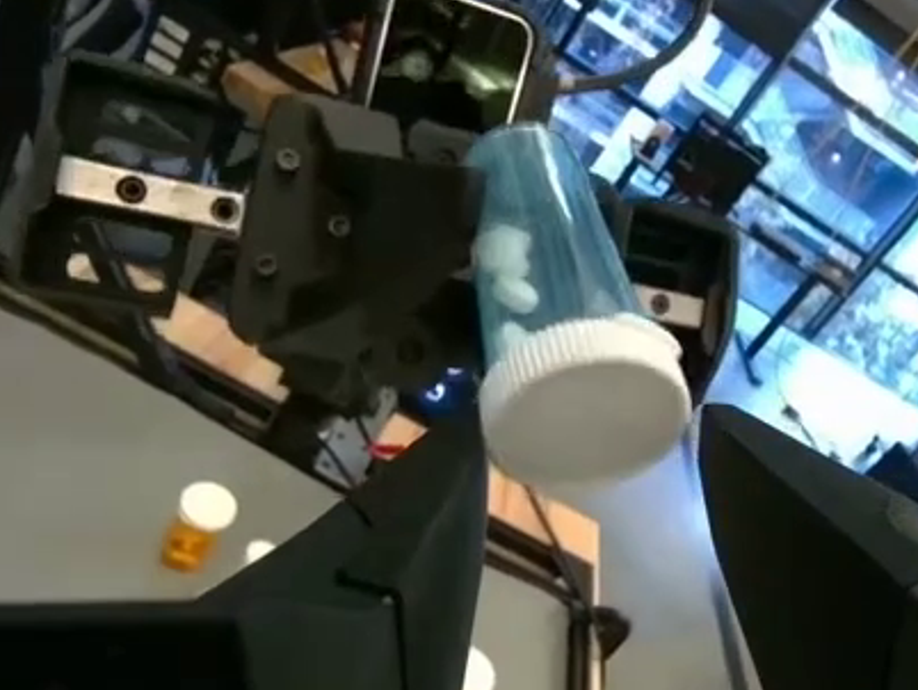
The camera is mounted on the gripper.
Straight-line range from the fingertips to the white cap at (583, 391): 2.2 centimeters.
